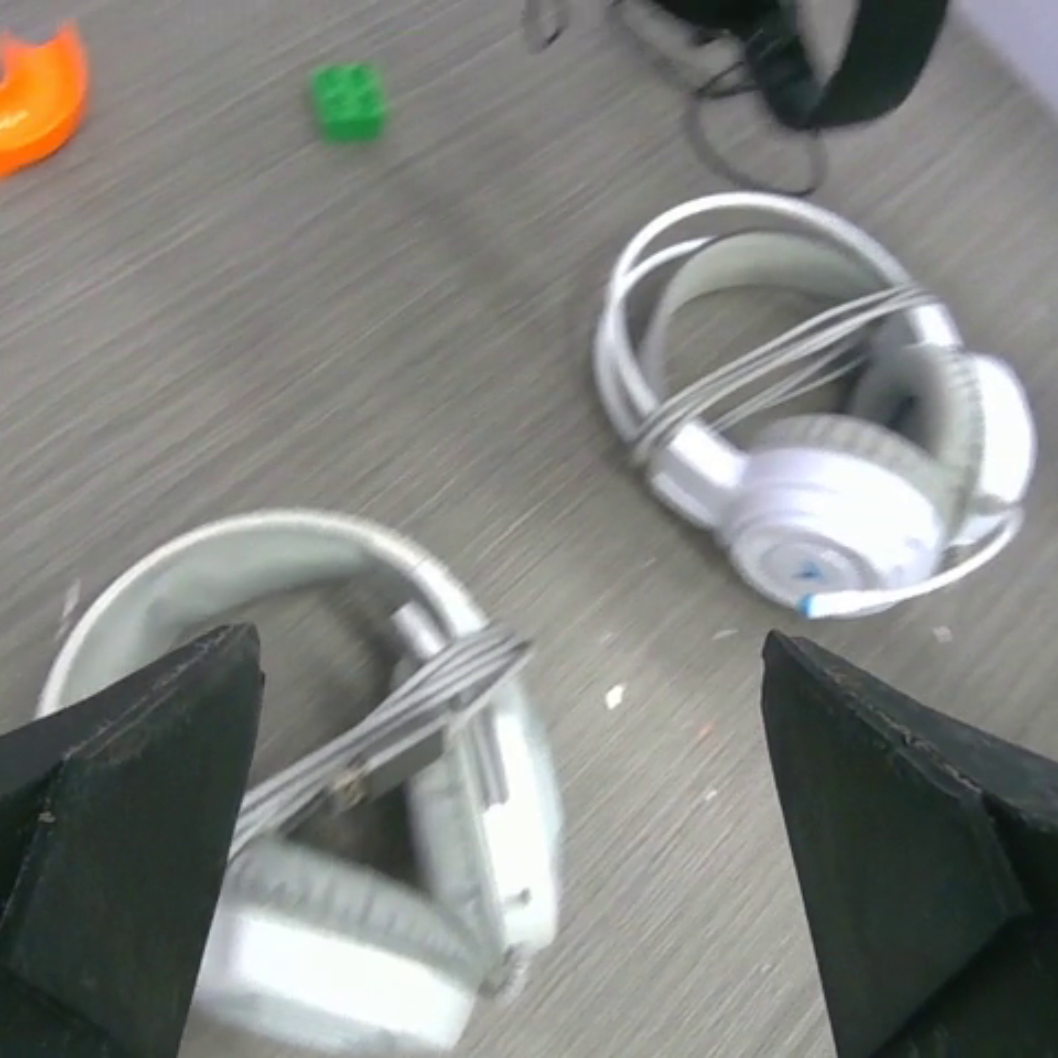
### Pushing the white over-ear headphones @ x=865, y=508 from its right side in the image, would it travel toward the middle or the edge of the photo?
the middle

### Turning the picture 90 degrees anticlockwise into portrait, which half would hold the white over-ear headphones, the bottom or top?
top

